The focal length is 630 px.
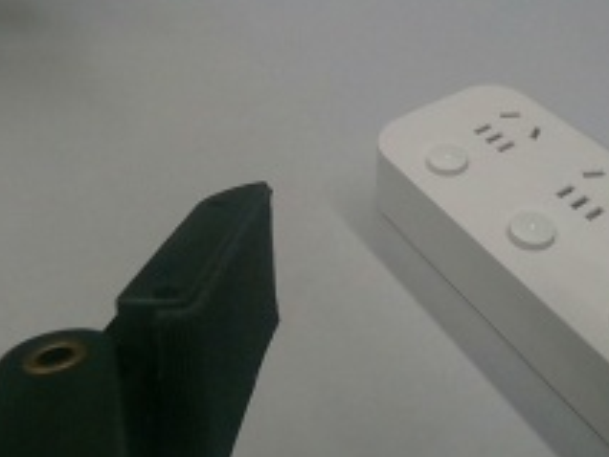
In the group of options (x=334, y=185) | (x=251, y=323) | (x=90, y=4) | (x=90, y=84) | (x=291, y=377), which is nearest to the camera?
(x=251, y=323)

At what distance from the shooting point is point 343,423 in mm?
187

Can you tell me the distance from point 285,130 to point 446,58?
98mm

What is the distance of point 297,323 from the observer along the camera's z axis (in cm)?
21.2

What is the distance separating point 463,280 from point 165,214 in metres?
0.121

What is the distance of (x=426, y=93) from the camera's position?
0.968 feet

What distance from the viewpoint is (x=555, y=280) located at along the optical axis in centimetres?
17.4

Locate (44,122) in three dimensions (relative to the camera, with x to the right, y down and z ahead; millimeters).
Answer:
(-119, -50, 305)

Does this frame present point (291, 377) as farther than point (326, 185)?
No

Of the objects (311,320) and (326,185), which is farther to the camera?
(326,185)

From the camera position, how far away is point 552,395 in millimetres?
184

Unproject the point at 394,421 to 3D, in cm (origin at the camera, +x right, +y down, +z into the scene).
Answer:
(2.7, 5.6, 18.5)

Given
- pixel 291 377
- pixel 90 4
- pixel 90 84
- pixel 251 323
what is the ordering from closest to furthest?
pixel 251 323, pixel 291 377, pixel 90 84, pixel 90 4

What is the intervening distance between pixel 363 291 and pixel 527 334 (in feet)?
0.192

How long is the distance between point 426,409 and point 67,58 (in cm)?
26.8

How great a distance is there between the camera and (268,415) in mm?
191

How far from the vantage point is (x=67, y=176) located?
27.6 cm

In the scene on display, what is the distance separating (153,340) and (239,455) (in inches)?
4.93

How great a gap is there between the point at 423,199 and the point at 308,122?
0.098 meters

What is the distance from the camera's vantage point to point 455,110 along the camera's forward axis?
0.764 ft

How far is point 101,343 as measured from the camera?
70 mm

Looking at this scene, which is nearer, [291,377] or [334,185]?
[291,377]

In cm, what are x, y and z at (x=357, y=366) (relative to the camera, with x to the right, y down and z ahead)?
(1.7, 4.3, 19.9)
